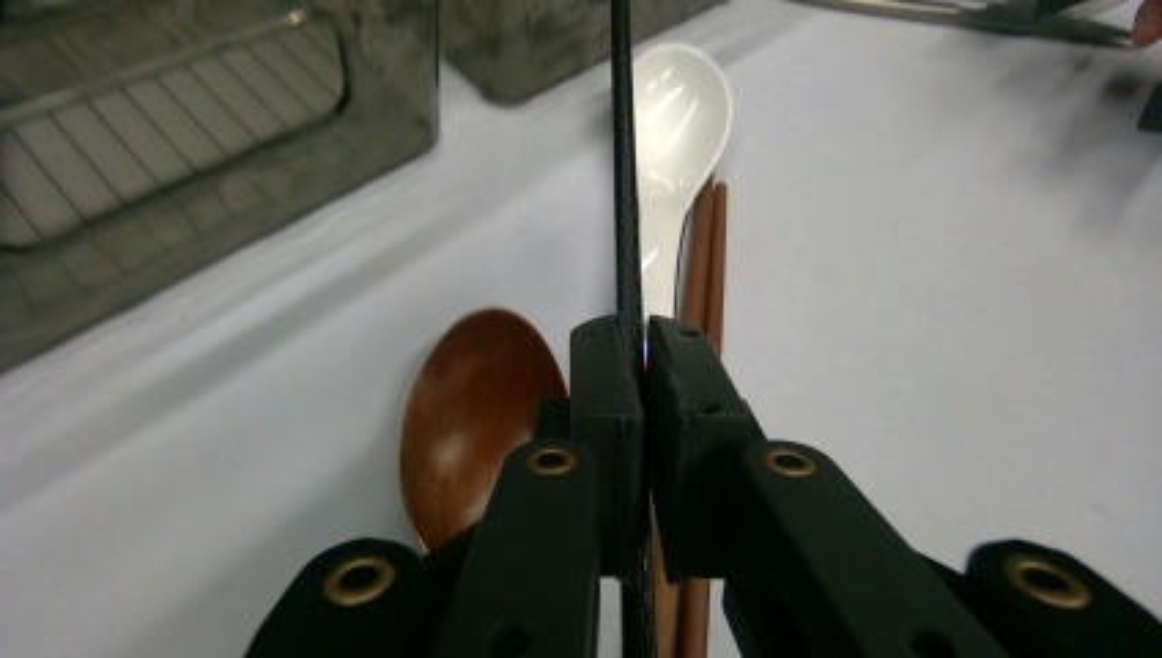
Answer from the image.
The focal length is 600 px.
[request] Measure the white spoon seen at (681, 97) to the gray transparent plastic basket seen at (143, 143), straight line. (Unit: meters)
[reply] About 0.163 m.
